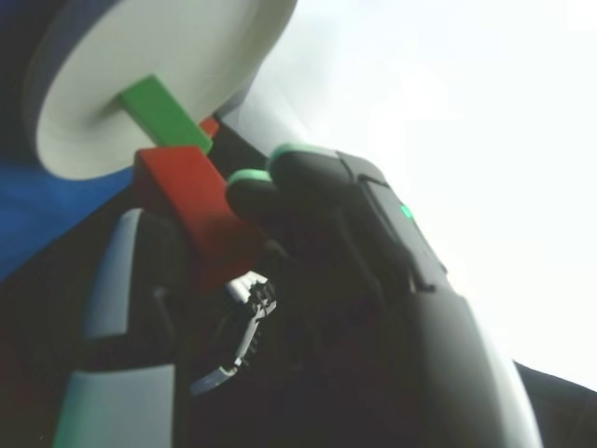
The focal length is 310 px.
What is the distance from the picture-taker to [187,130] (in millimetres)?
223

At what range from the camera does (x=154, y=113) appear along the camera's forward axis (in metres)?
0.215

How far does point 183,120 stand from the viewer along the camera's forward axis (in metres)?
0.222

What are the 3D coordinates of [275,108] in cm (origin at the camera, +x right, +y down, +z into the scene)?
(-6.4, -19.1, 45.2)

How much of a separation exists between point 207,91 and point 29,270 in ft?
0.856

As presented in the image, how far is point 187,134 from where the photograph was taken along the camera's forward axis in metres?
0.223

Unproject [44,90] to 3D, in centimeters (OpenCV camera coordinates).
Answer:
(-10.3, -5.6, 11.2)

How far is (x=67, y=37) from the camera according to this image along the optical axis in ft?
0.339

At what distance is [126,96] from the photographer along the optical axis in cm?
20.7

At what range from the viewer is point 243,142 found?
1.528 ft

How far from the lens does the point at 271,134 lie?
0.468 m

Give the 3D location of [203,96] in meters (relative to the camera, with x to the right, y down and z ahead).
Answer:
(-0.104, -0.127, 0.275)

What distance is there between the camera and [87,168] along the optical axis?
0.207 m
